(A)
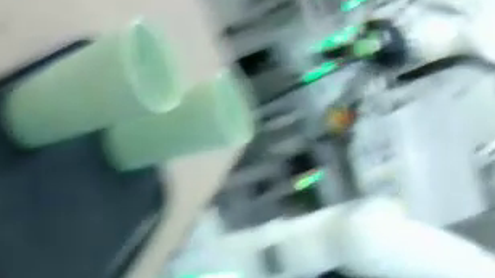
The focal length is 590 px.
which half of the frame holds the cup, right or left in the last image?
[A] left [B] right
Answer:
[A]
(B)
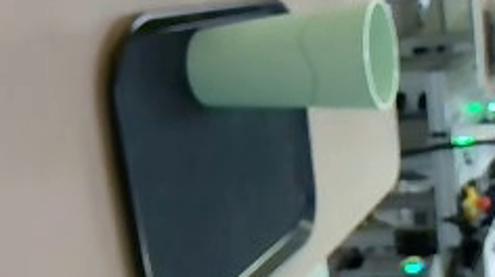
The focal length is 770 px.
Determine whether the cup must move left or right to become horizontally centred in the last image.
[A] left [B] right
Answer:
[A]
